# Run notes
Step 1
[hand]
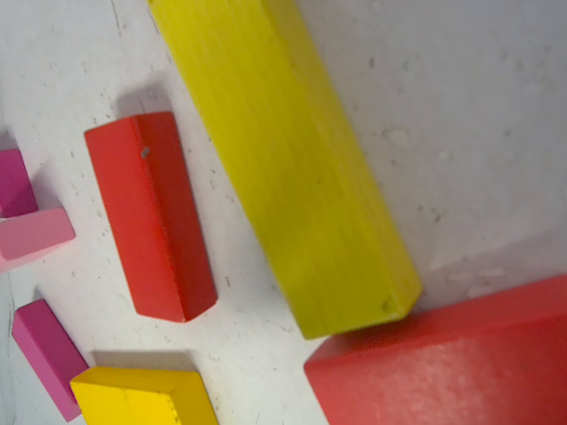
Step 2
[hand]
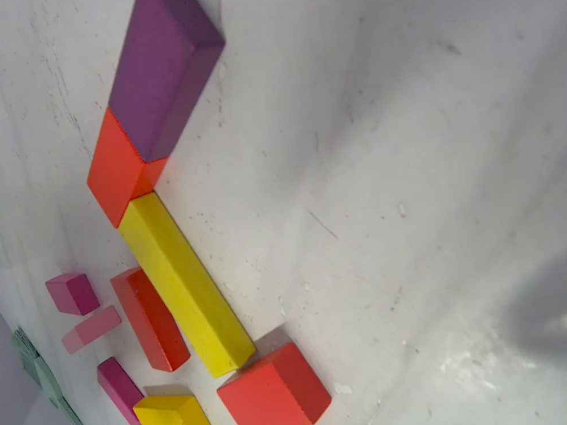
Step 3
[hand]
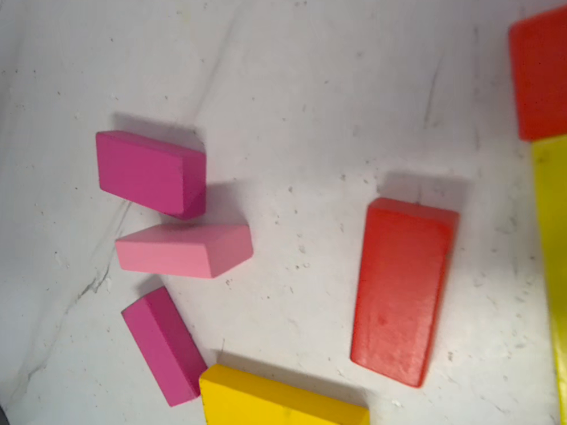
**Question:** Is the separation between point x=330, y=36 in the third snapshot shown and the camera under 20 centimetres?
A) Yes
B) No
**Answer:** A)

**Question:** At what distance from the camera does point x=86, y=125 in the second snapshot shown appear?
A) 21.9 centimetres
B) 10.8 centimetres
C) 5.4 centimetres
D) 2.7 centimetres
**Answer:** A)

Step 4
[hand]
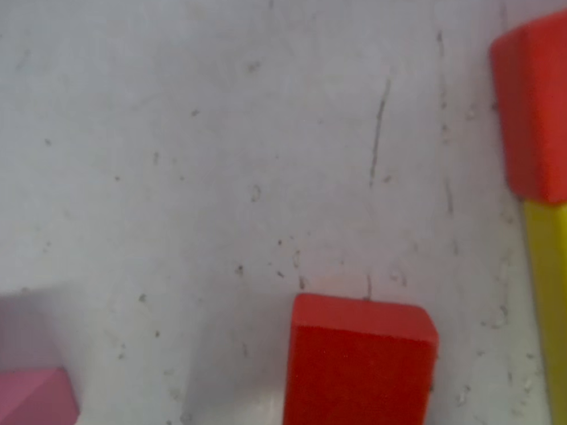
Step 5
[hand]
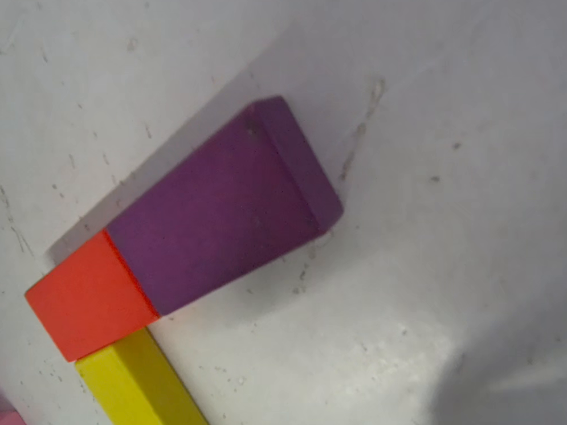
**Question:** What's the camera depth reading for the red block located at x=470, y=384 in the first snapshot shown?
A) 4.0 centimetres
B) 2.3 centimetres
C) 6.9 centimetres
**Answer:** C)

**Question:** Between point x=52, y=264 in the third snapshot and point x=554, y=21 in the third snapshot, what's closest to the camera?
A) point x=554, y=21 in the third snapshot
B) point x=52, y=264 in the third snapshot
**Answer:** A)

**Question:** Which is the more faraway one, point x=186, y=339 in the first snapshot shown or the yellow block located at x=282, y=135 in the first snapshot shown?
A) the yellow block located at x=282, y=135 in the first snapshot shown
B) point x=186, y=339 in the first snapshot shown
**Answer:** B)

